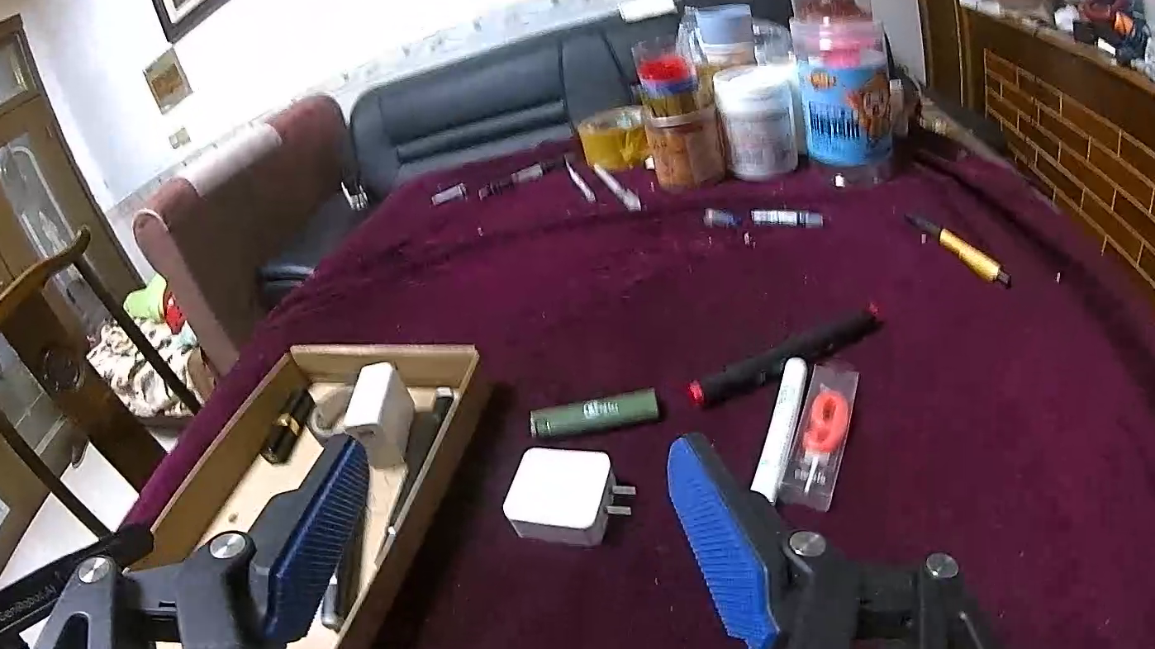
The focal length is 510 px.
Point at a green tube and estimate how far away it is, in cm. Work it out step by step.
Location: (596, 412)
Opposite edges: (529, 429), (661, 404)
Size in the image = √((661 - 529)² + (429 - 404)²) = 134 px
True size ≈ 8.1 cm
Distance = focal length × true size / size in the image = 510 × 8.1 / 134 = 30.8 cm
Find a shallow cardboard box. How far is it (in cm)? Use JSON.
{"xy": [450, 427], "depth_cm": 29.9}
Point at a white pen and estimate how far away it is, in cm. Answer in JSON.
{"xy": [782, 427], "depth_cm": 24.3}
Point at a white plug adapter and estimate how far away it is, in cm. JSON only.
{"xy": [559, 497], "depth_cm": 24.5}
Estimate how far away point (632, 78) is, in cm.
136.3
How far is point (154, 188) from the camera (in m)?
2.321
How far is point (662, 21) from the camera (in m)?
1.311
